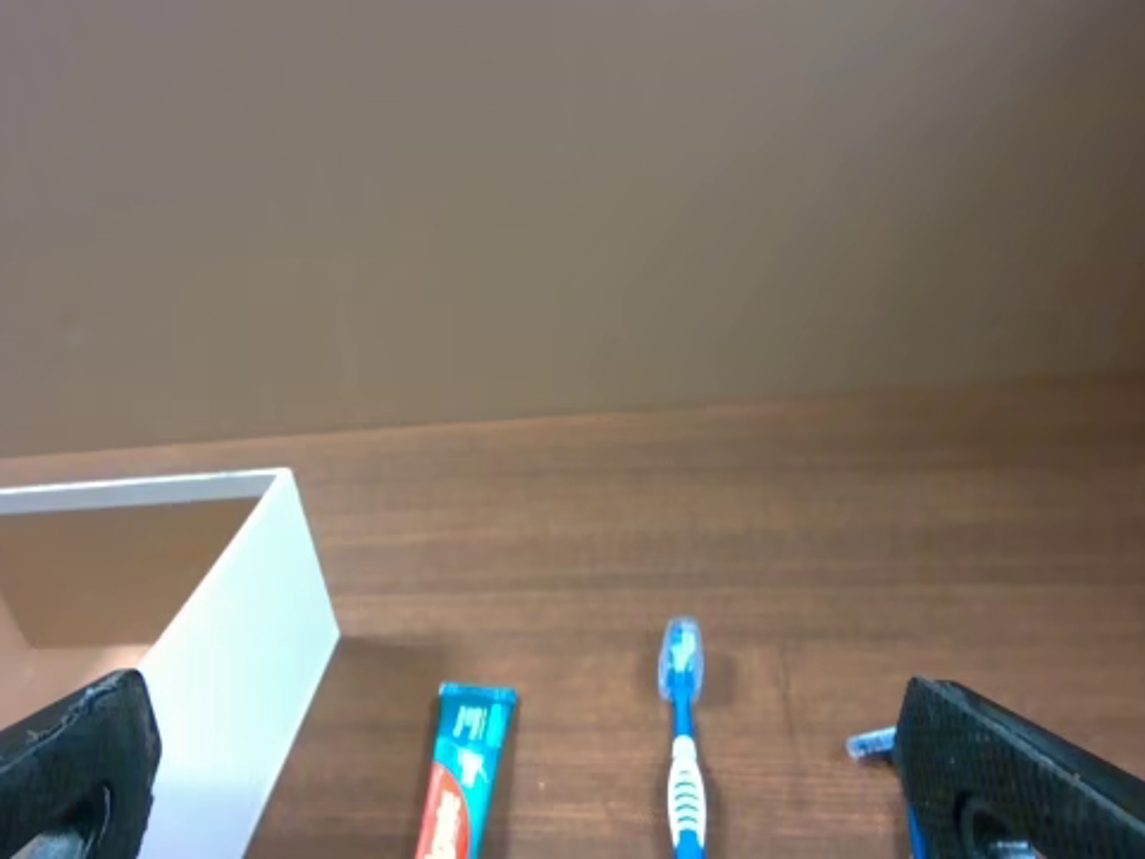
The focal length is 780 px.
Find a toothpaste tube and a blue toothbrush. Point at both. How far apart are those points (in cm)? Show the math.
Toothpaste tube: pixel (475, 705), depth ≈ 33.8 cm
Blue toothbrush: pixel (683, 633), depth ≈ 34.5 cm
Difference in the image plane ≈ 9.6 cm
Depth difference = 34.5 - 33.8 = 0.7 cm
Distance = √(difference in the image plane² + depth difference²) = √(9.6² + 0.7²) = 9.6 cm
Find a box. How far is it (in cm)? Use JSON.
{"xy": [41, 585], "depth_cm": 39.9}
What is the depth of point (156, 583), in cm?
39.5
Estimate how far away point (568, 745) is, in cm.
32.6
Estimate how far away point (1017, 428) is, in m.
0.523
